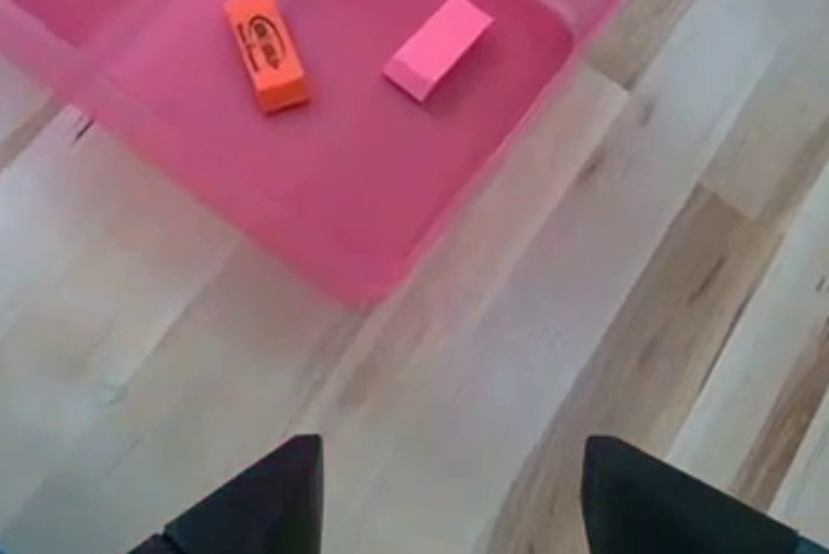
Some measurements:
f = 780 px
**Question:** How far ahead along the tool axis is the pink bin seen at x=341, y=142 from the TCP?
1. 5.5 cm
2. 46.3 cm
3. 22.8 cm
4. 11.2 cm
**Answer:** 3. 22.8 cm

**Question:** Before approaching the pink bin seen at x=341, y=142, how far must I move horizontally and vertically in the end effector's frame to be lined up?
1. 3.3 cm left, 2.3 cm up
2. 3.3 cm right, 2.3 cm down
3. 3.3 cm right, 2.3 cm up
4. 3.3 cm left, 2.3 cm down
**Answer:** 1. 3.3 cm left, 2.3 cm up

